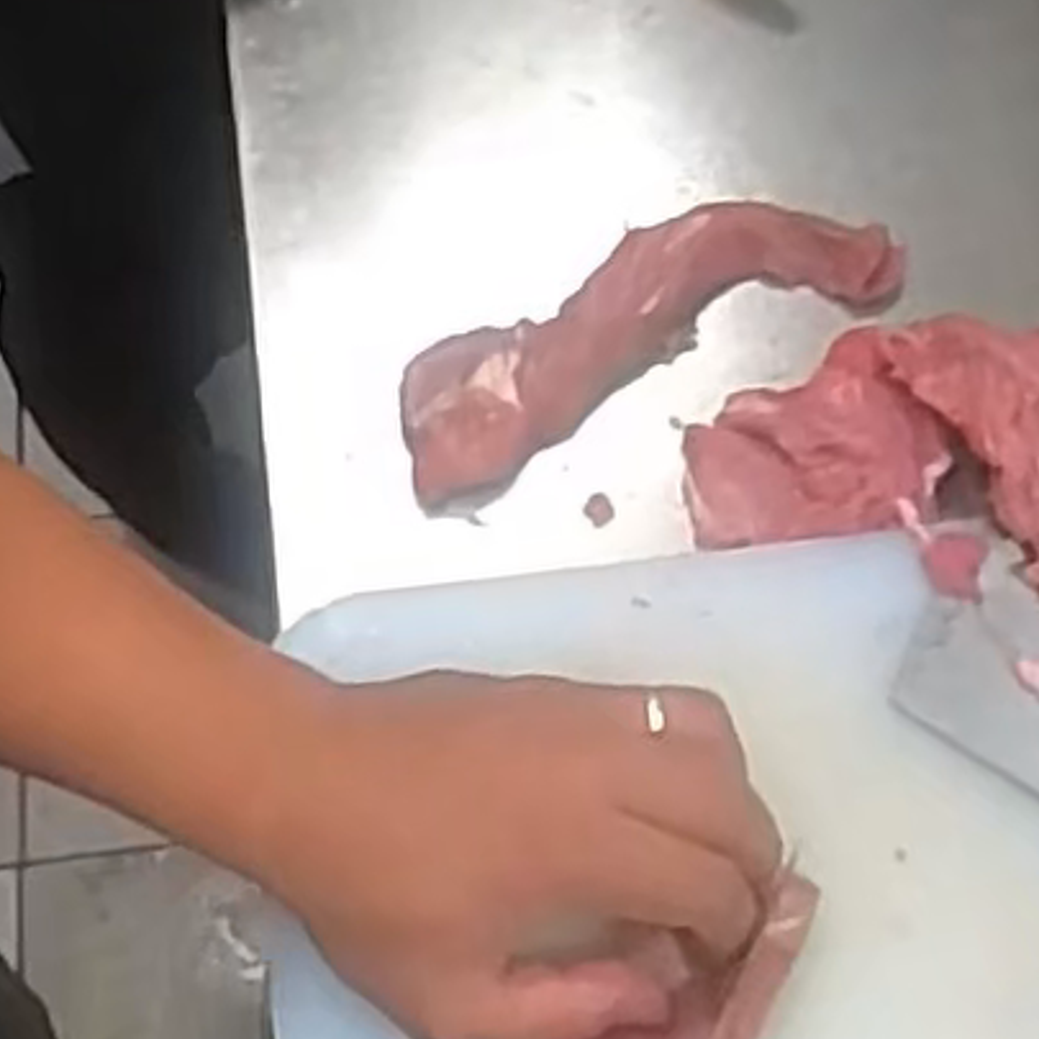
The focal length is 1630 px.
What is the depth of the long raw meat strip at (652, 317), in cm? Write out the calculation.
Edges: (410, 476), (894, 238)
Physical size ≈ 20.5 cm
Size in pixels = √((894 - 410)² + (476 - 238)²) = 539 px
Depth = focal length × physical size / size in pixels = 1630 × 20.5 / 539 = 62.0 cm
